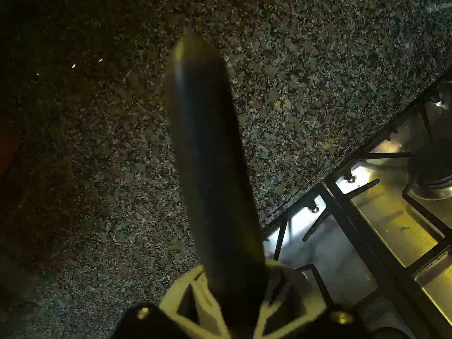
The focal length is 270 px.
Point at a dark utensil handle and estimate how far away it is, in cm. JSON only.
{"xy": [207, 146], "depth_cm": 7.9}
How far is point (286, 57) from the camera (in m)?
0.445
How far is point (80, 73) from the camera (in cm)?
40.9
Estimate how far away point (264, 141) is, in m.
0.509
